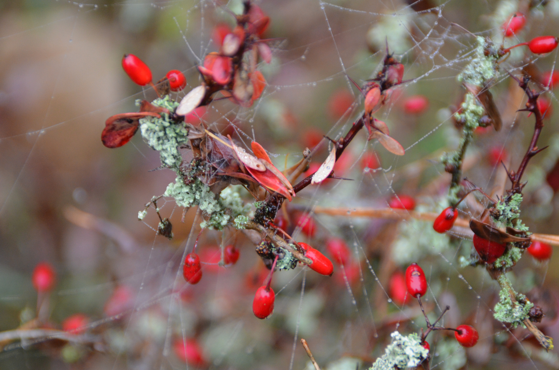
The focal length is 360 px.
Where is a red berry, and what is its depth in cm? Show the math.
Pixel: (416, 280)
Endpoints: (412, 263), (418, 296)
Span in the image = sqrt((418 - 412)**2 + (296 - 263)**2) = 34 px
Real span ~ 1.1 cm
Depth = focal length * real span / span in the image = 360 * 1.1 / 34 = 11.6 cm
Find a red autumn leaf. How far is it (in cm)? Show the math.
Pixel: (122, 128)
Endpoints: (101, 140), (156, 113)
Span in the image = sqrt((156 - 101)**2 + (140 - 113)**2) = 61 px
Real span ~ 1.5 cm
Depth = focal length * real span / span in the image = 360 * 1.5 / 61 = 8.9 cm
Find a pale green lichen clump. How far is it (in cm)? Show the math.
Pixel: (165, 134)
Endpoints: (156, 99), (175, 171)
Span in the image = sqrt((175 - 156)**2 + (171 - 99)**2) = 74 px
Real span ~ 1.7 cm
Depth = focal length * real span / span in the image = 360 * 1.7 / 74 = 8.3 cm
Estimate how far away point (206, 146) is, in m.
0.09
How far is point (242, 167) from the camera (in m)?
0.09
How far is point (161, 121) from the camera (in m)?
0.08
